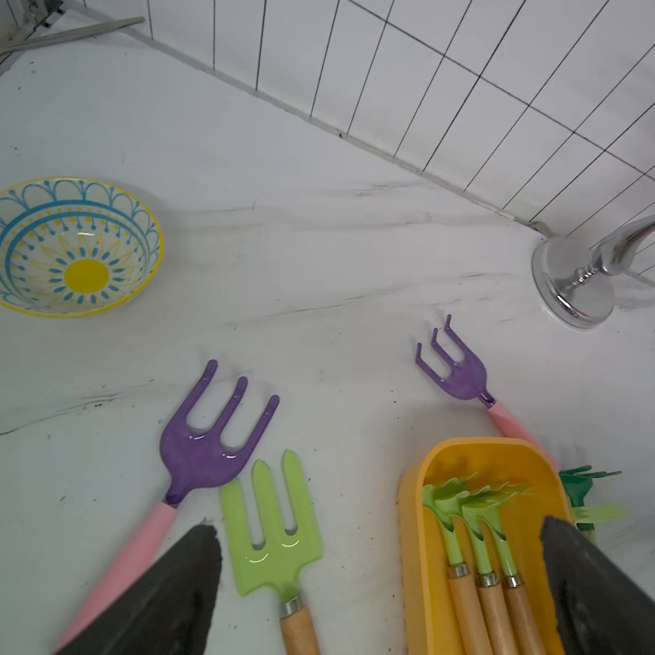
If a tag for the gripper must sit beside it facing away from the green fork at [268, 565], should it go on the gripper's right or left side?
Right.
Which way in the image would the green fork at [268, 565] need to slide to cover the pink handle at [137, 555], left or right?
Left.
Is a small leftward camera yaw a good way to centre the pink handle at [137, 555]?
Yes.
